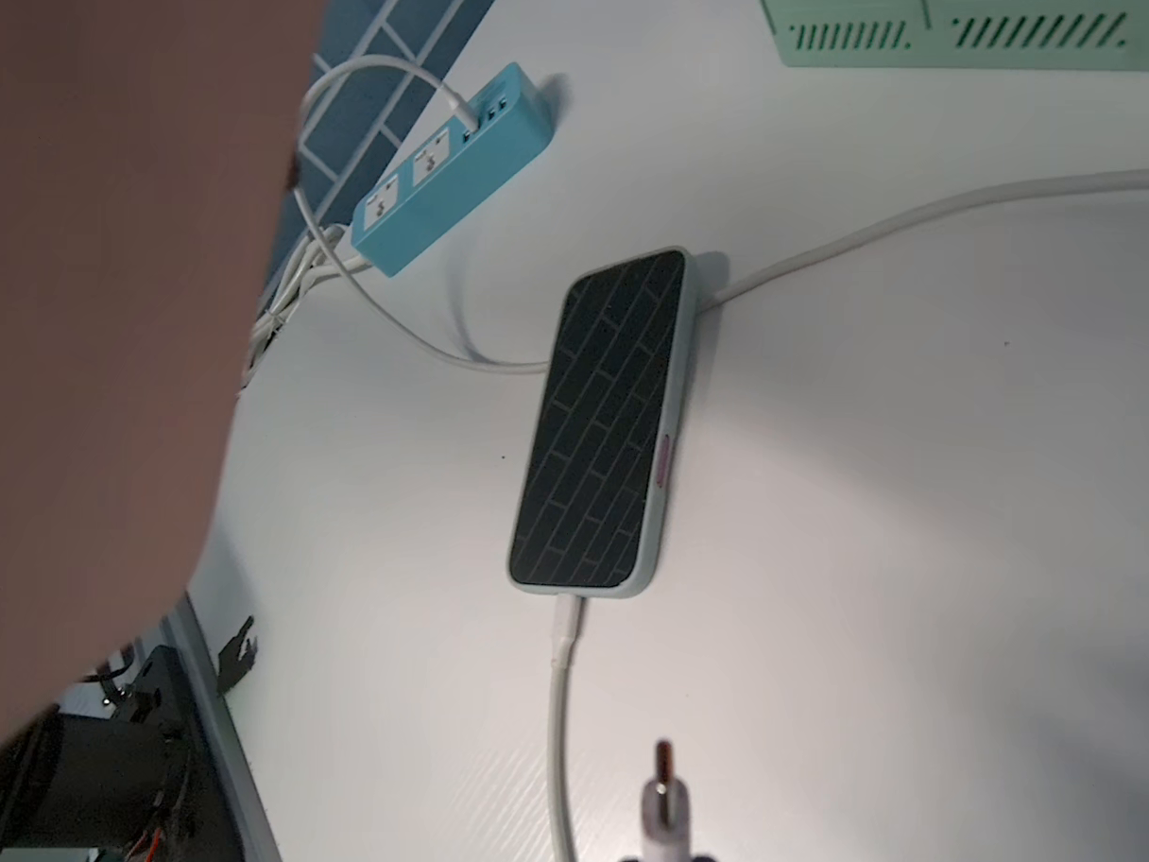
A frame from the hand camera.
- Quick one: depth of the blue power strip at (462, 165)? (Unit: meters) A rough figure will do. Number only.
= 0.41
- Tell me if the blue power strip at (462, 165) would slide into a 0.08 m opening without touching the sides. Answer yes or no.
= Yes.
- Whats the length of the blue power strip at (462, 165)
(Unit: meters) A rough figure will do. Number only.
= 0.16
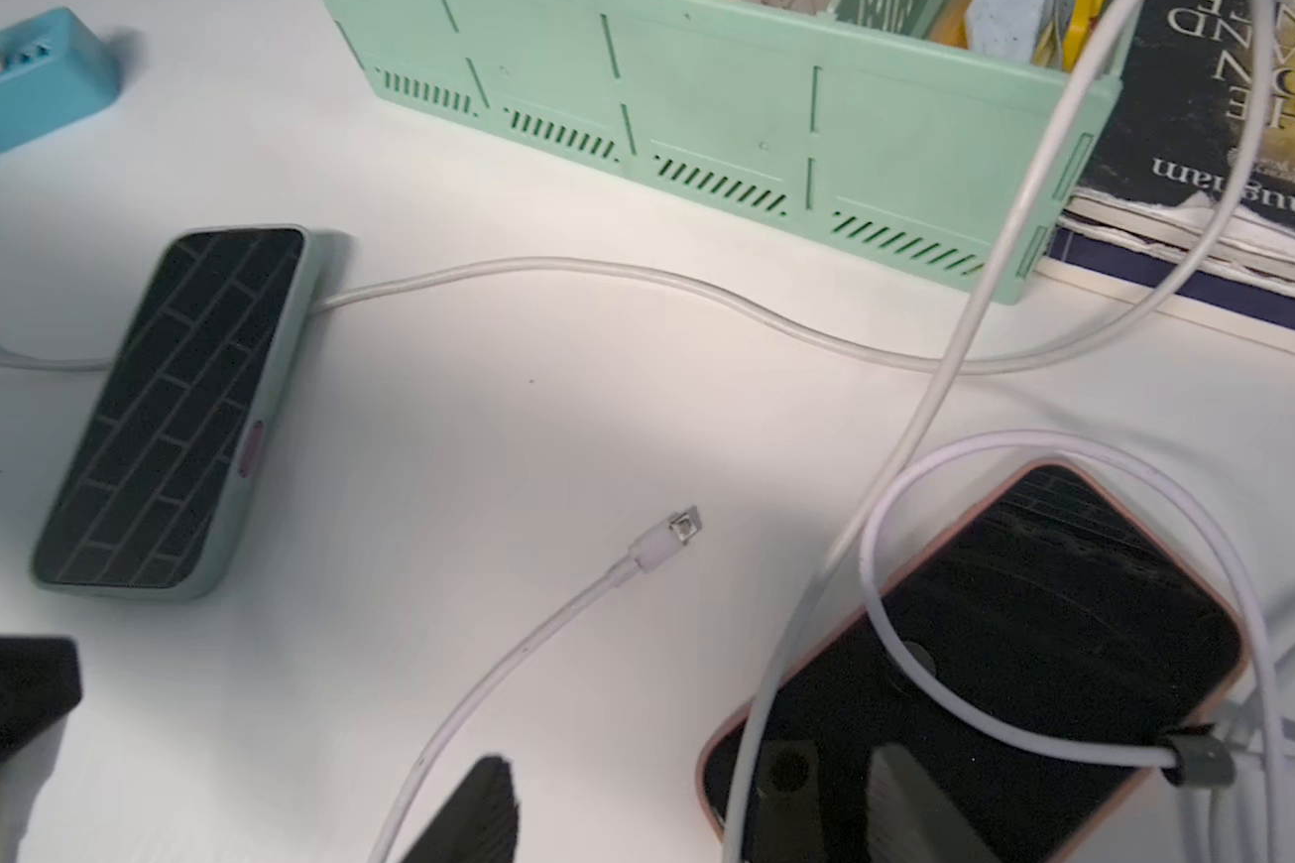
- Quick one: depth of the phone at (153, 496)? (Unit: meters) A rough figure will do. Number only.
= 0.25
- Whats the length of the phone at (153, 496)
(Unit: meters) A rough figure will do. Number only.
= 0.15
